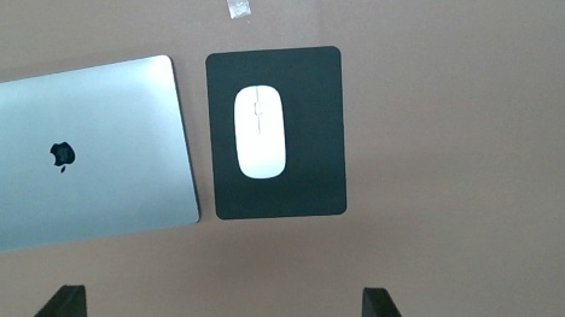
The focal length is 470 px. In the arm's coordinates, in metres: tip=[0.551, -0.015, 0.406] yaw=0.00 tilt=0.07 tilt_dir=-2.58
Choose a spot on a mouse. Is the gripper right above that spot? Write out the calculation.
Mouse: at (260, 131)
Going straight down, the gripper lands at: (266, 130)
Gap right in the image ≈ -0.008 m
Gap up in the image ≈ -0.002 m
Image right, in the arm's axes = (cos(yaw), sin(yaw)) = (cos(0.00), sin(0.00)) = (1.000, 0.000)
Image up, in the arm's axes = (-sin(yaw), cos(yaw)) = (0.000, 1.000)
Move = gap right × image right + gap up × image up = -0.008 × (1.000, 0.000) + (-0.002) × (0.000, 1.000) = (-0.008, -0.002) m
Target = tip + move = (0.551, -0.015) + (-0.008, -0.002) = (0.543, -0.017) m
Length of the move = √((-0.008)² + (-0.002)²) = 0.008 m
Lined up (within 0.02 m)? 0.008 < 0.02, so yes
